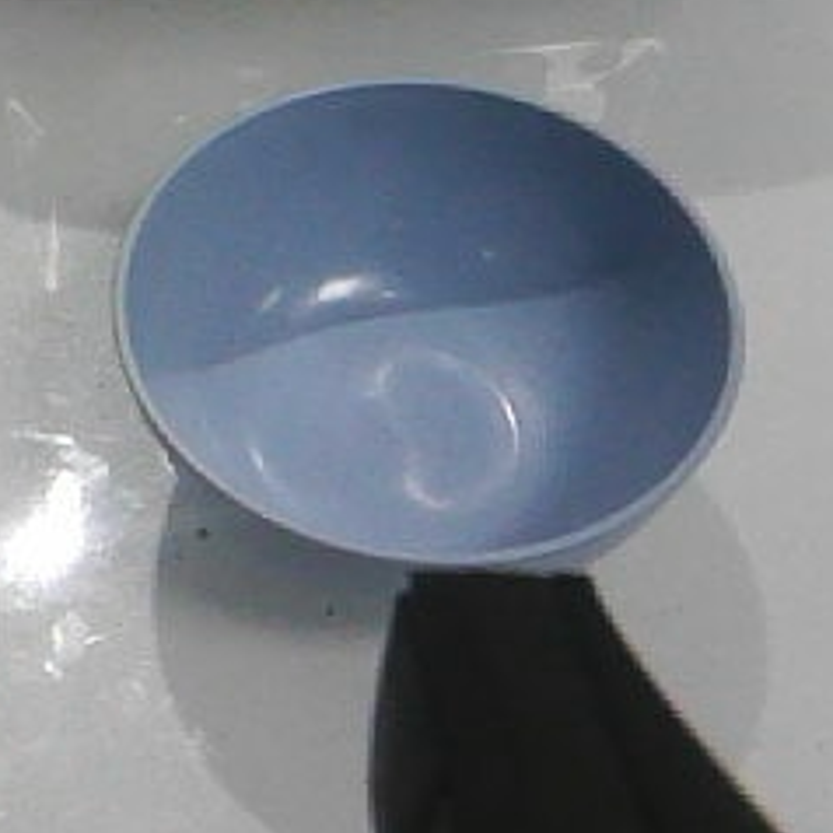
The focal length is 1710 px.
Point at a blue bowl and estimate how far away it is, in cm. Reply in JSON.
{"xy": [425, 320], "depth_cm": 43.0}
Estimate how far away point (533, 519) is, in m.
0.391
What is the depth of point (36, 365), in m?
0.432
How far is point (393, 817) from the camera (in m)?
0.105
